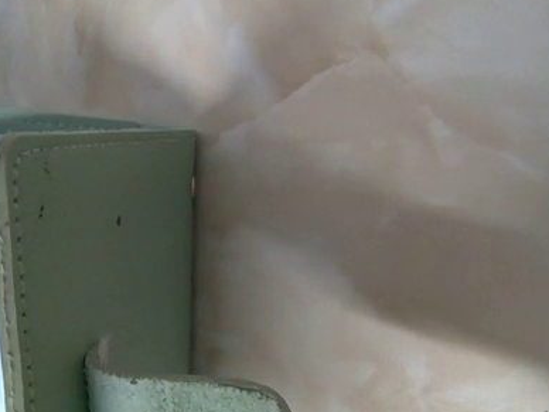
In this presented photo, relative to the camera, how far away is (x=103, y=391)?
0.109 meters

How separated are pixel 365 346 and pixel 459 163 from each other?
4.7 cm

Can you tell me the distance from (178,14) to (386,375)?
115 mm

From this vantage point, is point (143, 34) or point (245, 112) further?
point (143, 34)

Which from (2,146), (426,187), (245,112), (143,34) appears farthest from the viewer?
(143,34)

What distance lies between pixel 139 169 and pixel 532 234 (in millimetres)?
85

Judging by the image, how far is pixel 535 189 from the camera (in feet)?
0.331

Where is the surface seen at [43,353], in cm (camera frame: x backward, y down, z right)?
(-10.4, 2.8, -4.3)

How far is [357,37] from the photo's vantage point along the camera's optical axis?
125mm

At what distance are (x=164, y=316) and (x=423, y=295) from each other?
6.9 cm

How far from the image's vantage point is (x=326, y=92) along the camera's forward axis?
0.131 metres

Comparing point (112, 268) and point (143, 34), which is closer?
point (112, 268)

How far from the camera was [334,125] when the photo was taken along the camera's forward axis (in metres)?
0.130

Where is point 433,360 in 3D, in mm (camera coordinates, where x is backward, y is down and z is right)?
(-115, 33, 34)

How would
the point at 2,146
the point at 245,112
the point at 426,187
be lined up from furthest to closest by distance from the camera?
the point at 245,112
the point at 426,187
the point at 2,146

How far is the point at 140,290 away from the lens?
0.134m

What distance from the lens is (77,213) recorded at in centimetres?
11.0

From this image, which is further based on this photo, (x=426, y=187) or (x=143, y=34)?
(x=143, y=34)

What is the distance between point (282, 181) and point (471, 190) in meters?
0.049

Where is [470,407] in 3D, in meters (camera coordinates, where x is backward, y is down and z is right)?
(-0.110, 0.041, 0.040)

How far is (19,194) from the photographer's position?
0.316 ft

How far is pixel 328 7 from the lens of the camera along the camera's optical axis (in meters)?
0.130

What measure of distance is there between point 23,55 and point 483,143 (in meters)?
0.191
